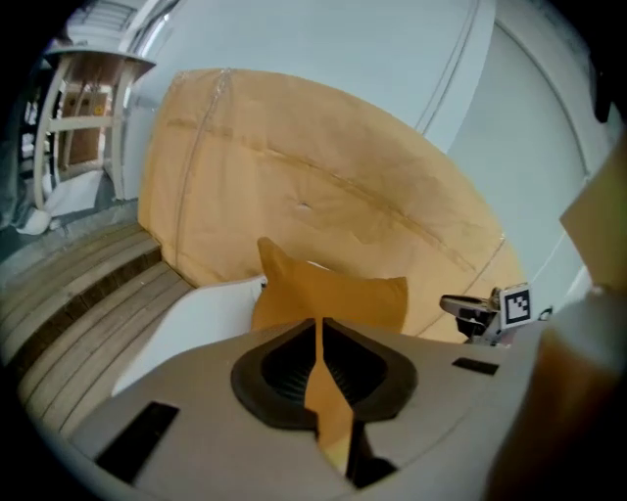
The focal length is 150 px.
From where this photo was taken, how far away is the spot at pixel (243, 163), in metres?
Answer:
approximately 0.395 metres
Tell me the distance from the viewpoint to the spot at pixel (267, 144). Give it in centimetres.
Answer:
approximately 36.6 centimetres
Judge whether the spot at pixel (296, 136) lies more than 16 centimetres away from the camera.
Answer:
yes
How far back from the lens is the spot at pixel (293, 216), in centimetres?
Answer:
approximately 44.3 centimetres
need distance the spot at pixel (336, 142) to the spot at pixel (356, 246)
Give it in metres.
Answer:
approximately 0.305 metres
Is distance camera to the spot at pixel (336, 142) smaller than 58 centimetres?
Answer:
yes
